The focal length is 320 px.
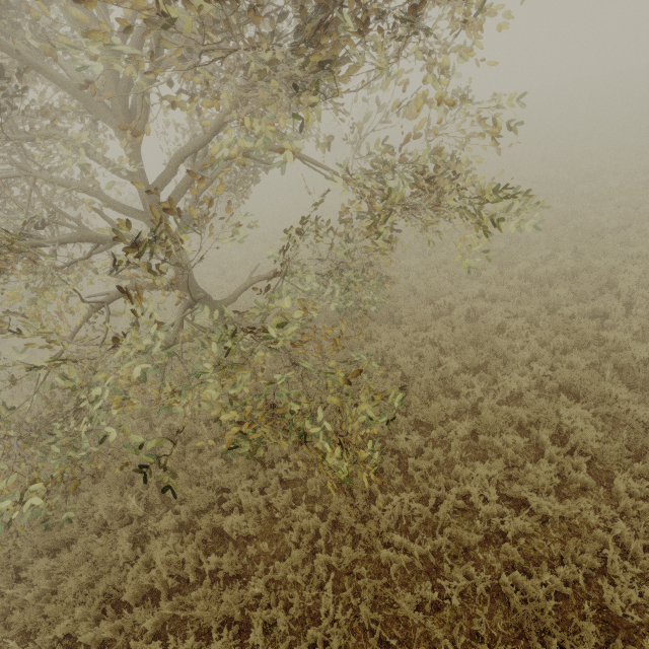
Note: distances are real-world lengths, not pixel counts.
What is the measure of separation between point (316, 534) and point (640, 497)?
551 centimetres

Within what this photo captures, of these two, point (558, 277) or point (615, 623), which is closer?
point (615, 623)

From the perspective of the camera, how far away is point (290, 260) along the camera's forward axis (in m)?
5.76

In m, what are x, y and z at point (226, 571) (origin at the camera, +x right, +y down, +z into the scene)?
(-1.67, 4.22, 5.55)

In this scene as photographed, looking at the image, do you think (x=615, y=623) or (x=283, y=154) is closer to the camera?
(x=283, y=154)

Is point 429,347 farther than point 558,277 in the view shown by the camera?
No

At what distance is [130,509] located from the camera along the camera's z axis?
6789 mm

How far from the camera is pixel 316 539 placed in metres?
5.93

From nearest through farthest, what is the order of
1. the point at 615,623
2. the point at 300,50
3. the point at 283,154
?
the point at 300,50 < the point at 283,154 < the point at 615,623

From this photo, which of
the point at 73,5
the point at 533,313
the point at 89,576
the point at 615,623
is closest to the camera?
the point at 615,623

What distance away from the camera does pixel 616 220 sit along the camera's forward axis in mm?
11570

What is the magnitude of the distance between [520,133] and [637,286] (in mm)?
19985

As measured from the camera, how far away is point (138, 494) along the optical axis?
7398 mm

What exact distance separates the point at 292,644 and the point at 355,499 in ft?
7.52

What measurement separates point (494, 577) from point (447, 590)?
0.79 metres

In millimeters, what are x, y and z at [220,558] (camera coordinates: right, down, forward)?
(-1831, 4116, 5715)

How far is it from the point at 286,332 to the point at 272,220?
17032mm

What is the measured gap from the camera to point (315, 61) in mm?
3395

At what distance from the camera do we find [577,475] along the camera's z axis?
5590 mm

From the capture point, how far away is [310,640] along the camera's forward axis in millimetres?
4793

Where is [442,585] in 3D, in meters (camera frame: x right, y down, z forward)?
(1.84, 4.06, 5.05)

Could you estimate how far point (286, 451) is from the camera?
7320 millimetres
